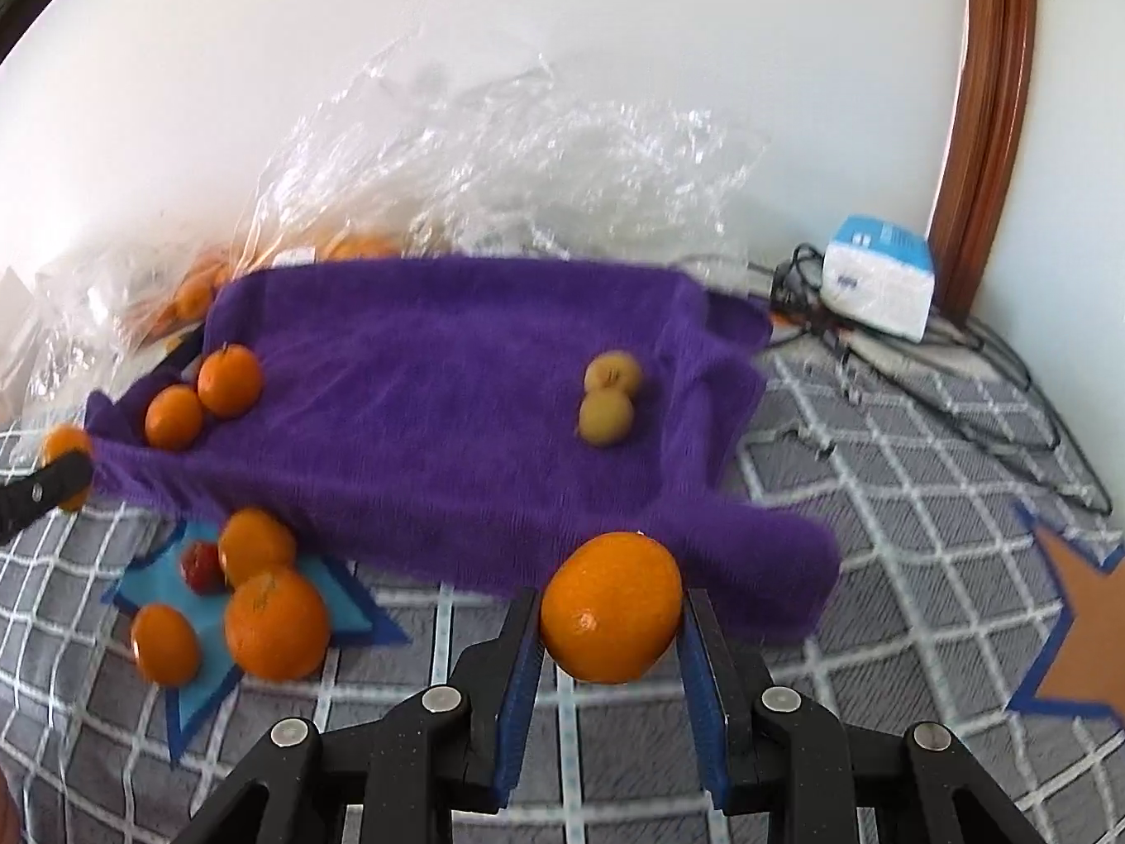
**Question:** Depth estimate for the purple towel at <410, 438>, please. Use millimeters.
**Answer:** 227 mm.

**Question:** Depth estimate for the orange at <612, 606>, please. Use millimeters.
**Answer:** 101 mm.

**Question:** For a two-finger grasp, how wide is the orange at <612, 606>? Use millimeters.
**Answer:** 29 mm.

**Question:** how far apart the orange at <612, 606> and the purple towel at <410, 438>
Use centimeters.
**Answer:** 16.4 cm.

